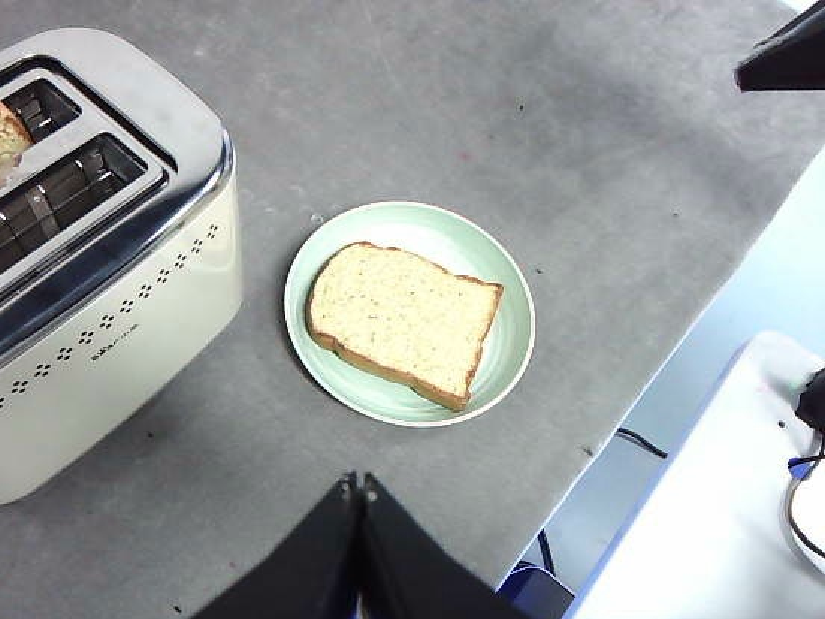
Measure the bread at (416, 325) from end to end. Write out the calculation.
Actual size: about 14.0 cm
Edge pixels: (312, 287), (482, 349)
Size in pixels = sqrt((482 - 312)^2 + (349 - 287)^2) = 181 px
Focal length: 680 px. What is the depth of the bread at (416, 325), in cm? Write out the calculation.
Depth = focal length * actual size / size in pixels = 680 * 14.0 / 181 = 52.6 cm
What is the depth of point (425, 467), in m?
0.51
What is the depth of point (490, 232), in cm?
60.1
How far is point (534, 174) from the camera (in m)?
0.63
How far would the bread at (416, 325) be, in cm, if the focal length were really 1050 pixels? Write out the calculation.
Depth = focal length * actual size / size in pixels = 1050 * 14.0 / 181 = 81.2 cm
